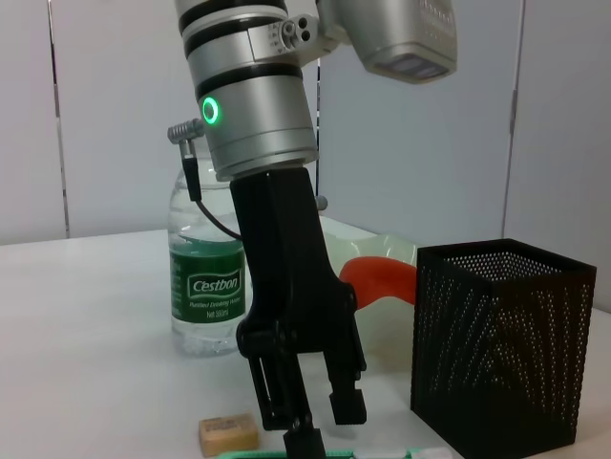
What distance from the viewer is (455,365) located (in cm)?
32.8

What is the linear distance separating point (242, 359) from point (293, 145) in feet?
0.737

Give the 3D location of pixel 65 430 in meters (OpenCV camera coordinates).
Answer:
(-0.148, 0.120, 0.352)

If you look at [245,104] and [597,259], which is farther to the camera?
[597,259]

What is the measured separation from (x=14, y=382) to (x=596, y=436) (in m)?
0.387

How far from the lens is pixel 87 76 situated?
0.826 m

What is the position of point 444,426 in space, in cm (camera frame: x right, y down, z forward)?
(7.8, 11.6, 34.5)

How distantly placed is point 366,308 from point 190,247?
0.139m

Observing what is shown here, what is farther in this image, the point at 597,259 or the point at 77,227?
the point at 77,227

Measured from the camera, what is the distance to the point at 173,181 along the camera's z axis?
91.2 cm

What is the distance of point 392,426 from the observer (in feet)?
1.182

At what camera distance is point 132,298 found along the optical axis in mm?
587

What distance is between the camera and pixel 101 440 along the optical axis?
34.2 cm

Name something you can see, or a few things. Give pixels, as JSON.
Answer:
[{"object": "knife", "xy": [342, 454]}]

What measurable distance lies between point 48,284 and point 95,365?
0.228 meters

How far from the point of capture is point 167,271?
26.88 inches

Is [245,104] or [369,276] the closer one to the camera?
[245,104]

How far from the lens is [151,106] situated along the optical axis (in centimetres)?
87.3
